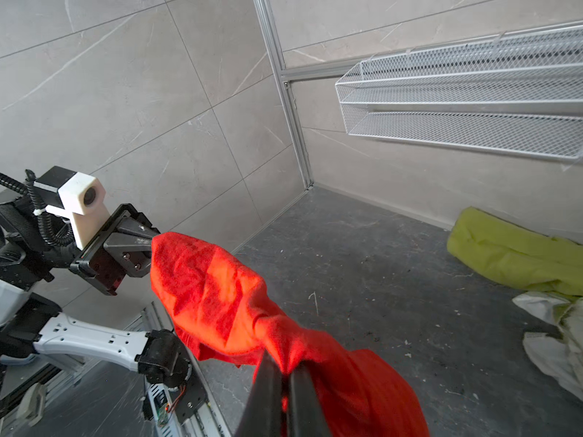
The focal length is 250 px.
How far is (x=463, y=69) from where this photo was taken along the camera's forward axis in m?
0.480

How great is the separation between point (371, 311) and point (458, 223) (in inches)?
11.80

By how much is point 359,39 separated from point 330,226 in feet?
1.652

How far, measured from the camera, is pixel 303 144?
1.014 metres

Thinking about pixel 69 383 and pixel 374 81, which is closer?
pixel 374 81

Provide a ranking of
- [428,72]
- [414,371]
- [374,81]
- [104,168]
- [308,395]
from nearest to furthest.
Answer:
[308,395] → [414,371] → [428,72] → [374,81] → [104,168]

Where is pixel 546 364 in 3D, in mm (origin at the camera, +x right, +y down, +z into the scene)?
(426, 229, 427)

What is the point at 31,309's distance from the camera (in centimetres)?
46.7

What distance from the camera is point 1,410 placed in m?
0.672

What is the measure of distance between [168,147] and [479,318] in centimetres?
87.8

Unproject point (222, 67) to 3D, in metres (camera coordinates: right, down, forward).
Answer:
(-0.218, -0.443, 0.759)

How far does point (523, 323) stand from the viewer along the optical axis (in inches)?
19.41

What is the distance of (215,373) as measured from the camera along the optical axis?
1.931 ft

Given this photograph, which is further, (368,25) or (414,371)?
(368,25)

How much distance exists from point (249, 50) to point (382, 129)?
50.9 centimetres

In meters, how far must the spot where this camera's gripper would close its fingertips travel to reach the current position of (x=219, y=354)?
0.048

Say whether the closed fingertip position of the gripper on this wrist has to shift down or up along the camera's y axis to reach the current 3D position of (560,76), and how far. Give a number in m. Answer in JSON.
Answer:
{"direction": "up", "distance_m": 0.246}

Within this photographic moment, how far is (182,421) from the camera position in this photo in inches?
20.82

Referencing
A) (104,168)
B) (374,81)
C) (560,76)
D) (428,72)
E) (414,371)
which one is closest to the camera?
(560,76)

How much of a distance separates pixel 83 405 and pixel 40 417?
13.1cm

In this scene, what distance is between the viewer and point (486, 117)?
1.713 ft

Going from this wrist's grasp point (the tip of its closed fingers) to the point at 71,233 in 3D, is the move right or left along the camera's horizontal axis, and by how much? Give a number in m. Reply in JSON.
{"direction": "left", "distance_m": 0.258}

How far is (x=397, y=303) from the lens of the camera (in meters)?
0.590

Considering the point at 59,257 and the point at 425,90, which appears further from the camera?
the point at 425,90

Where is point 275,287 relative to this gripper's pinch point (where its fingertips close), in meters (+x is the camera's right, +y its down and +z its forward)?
(-0.046, 0.142, 0.631)

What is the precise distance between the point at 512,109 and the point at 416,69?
0.195 m

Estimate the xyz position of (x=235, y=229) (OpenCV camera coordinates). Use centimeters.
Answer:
(-22.4, 4.3, 95.2)
